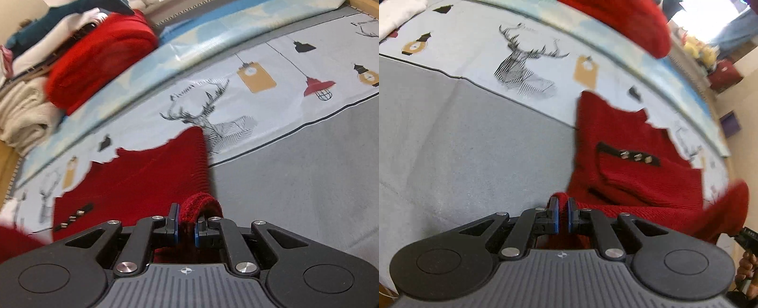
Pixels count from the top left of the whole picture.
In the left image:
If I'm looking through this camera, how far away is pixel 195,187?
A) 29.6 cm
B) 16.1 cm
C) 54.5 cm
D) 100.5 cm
A)
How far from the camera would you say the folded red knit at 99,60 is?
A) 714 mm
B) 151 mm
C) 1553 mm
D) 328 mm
A)
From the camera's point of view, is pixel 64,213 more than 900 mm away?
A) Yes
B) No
B)
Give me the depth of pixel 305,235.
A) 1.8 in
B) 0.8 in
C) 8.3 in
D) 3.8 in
C)
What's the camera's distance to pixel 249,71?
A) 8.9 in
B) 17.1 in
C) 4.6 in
B)
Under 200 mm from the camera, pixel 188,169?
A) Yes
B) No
B)
